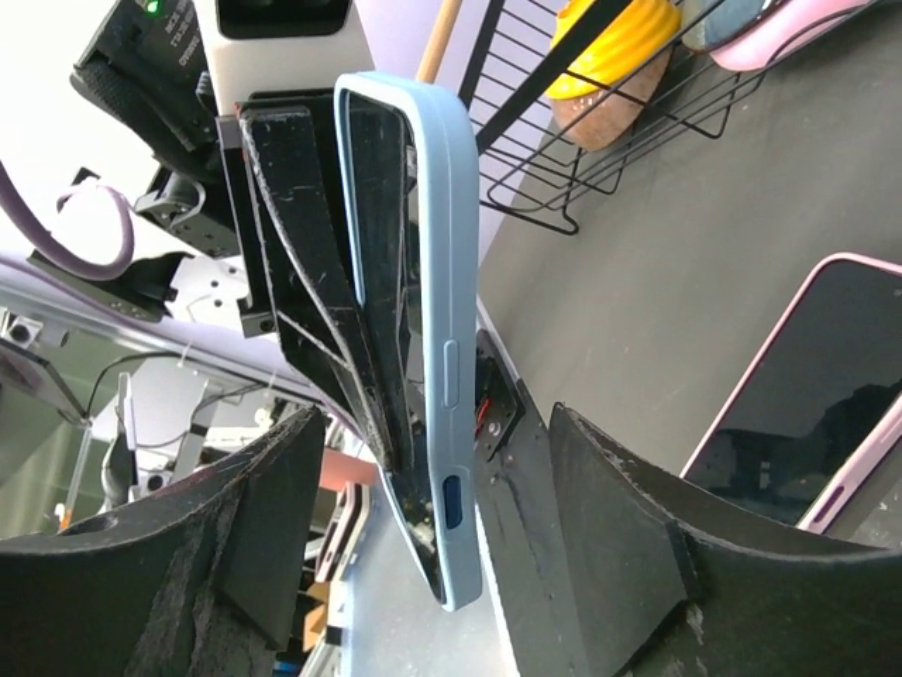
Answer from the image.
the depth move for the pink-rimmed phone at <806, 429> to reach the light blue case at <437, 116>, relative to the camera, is closer
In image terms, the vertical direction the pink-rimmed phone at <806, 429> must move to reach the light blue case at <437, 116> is up.
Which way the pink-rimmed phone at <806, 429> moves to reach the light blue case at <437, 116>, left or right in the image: left.
